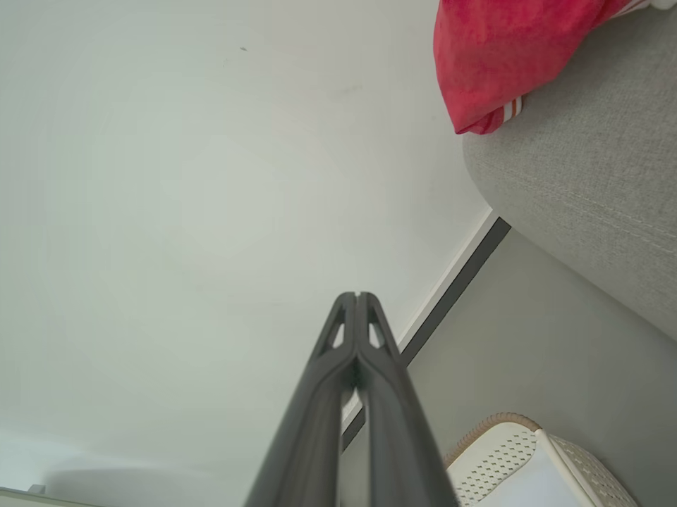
What's the camera's distance to the surface at (265, 109) in millimeters? Answer in a sentence.

Its depth is about 586 mm.

How do the surface at (656, 243) and the surface at (602, 77) compare, which is closer to the camera? Tell me briefly.

Going with the surface at (656, 243).

What's the depth to the surface at (75, 236) in millimeters? Answer in a sentence.

It's roughly 643 mm from the lens.

between the surface at (532, 455) and the surface at (58, 276) which is further from camera
Answer in a sentence.

The more distant is the surface at (58, 276).

i need the depth for the surface at (398, 143)
[millimeters] Tell me briefly.

About 629 mm.

